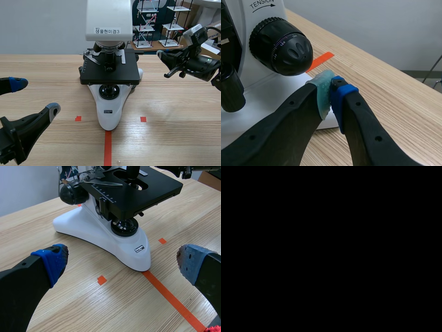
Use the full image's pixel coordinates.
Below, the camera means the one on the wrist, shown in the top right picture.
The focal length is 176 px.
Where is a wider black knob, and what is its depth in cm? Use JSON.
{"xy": [268, 40], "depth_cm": 17.7}
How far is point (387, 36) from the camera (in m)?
1.18
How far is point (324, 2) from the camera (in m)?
0.96
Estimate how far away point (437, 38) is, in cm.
115.1
